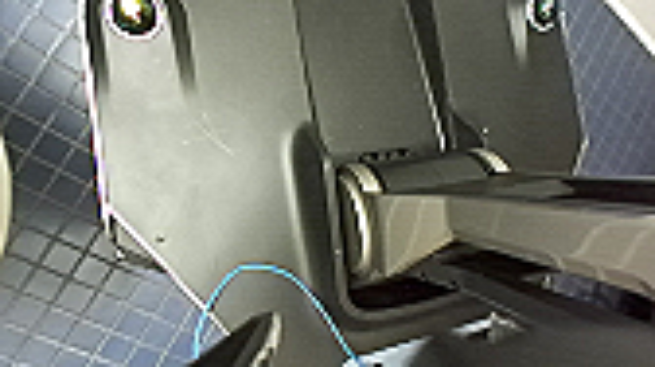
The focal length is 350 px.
How much more remote from the camera is the spot at pixel (306, 17) than the spot at pixel (204, 83)?
A) 0.131 meters B) 0.084 meters
B
I need to know which of the spot at pixel (21, 68) and the spot at pixel (391, 185) is farther from the camera.
A) the spot at pixel (391, 185) B) the spot at pixel (21, 68)
B
The spot at pixel (434, 25) — depth?
A) 0.226 meters B) 0.050 meters C) 0.479 meters D) 0.107 meters
C
Where along the depth axis is the spot at pixel (317, 138), counting from the camera?
A) 0.664 meters B) 0.132 meters C) 0.226 meters D) 0.388 meters
D
From the spot at pixel (196, 181), how far is the spot at pixel (391, 185)?
A) 0.105 meters B) 0.206 meters
B
